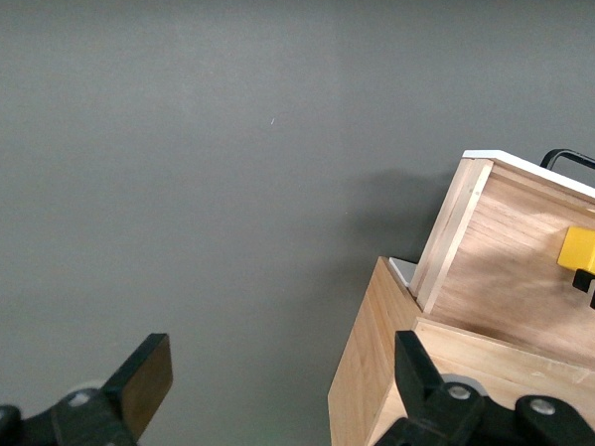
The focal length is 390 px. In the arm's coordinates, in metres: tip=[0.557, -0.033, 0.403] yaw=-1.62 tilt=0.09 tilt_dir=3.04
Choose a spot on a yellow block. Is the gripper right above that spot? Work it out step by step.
Yellow block: pixel (594, 251)
Where the gripper would land: (303, 204)
Gap right in the image: about 0.325 m
Gap up in the image: about -0.036 m
Image right, in the arm's axes = (cos(yaw), sin(yaw)) = (cos(-1.62), sin(-1.62)) = (-0.049, -0.999)
Image up, in the arm's axes = (-sin(yaw), cos(yaw)) = (0.999, -0.049)
Move = gap right * image right + gap up * image up = 0.325 * (-0.049, -0.999) + (-0.036) * (0.999, -0.049) = (-0.052, -0.323) m
Goal = tip + move = (0.557, -0.033) + (-0.052, -0.323) = (0.505, -0.356) m
Length of the move = sqrt((-0.052)^2 + (-0.323)^2) = 0.327 m
Lined up (within 0.02 m)? 0.327 >= 0.02, so no
